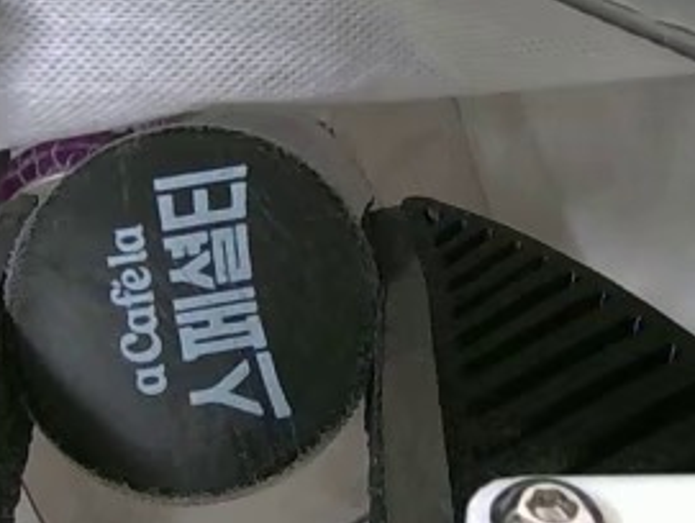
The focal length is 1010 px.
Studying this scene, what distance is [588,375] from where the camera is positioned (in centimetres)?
8.7

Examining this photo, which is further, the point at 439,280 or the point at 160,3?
the point at 160,3

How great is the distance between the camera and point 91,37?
0.133m

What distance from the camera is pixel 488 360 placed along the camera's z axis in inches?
3.59

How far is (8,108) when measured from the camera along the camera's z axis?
0.137 meters

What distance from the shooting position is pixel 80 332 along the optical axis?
9.6cm

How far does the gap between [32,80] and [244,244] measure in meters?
0.057

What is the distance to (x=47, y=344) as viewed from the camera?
0.317 feet

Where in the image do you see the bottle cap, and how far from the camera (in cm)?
(188, 311), 9.7 cm

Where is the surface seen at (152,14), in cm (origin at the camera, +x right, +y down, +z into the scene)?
(-2.6, -3.3, 13.2)

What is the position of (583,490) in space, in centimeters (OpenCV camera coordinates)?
(1.5, 1.5, 7.0)

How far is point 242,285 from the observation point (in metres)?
0.097

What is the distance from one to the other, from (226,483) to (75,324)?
0.069 feet

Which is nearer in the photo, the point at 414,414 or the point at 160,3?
the point at 414,414

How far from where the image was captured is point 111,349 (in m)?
0.097
